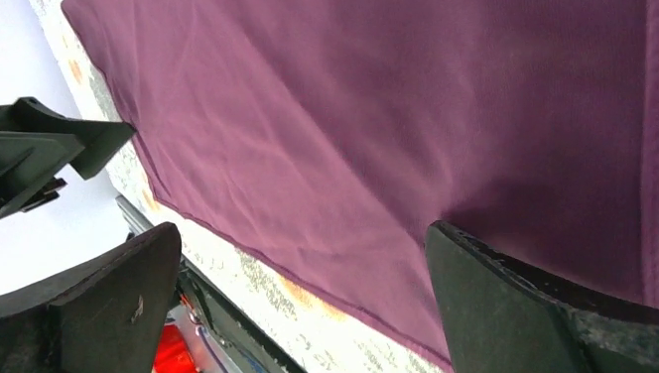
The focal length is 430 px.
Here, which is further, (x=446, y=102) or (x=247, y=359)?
(x=247, y=359)

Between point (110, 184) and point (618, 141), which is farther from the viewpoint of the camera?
point (110, 184)

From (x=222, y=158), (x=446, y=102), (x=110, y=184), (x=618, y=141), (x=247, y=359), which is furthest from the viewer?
(x=110, y=184)

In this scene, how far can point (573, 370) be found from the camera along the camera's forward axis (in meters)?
0.07

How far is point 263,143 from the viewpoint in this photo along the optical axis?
0.23 meters

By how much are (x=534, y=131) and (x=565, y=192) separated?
18 millimetres

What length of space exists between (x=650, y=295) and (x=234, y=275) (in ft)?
1.11

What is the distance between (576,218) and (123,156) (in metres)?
0.58

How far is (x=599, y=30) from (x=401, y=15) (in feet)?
0.18

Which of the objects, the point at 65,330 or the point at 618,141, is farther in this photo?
the point at 618,141

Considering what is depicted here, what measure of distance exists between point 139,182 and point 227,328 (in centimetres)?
23.1

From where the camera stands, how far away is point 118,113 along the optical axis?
495mm

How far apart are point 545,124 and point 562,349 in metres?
0.06

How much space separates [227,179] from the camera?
0.998ft

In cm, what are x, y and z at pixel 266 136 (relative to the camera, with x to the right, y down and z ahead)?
(-3.4, -2.7, 22.7)

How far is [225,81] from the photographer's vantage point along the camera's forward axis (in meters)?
0.24

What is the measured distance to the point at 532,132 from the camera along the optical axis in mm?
115

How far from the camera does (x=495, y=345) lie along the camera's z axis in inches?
3.83

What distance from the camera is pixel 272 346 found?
16.75 inches

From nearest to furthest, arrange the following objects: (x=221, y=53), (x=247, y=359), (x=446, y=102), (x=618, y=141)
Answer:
(x=618, y=141)
(x=446, y=102)
(x=221, y=53)
(x=247, y=359)

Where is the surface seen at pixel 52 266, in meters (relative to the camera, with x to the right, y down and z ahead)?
(-0.534, 0.154, 0.793)

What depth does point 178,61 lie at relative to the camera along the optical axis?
0.28 meters

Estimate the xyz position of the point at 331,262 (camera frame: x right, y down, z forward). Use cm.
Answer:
(0.1, 4.1, 23.5)
